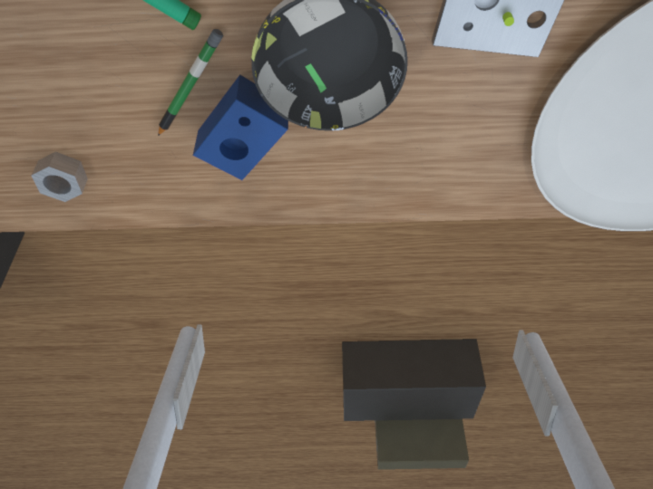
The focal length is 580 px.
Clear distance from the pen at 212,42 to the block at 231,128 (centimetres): 2.3
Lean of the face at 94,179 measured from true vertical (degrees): 90
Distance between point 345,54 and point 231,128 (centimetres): 10.6
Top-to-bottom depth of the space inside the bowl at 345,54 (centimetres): 3.2
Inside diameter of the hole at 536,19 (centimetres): 1.4
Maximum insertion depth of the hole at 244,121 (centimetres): 0.8
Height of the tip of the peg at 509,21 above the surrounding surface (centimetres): 0.7
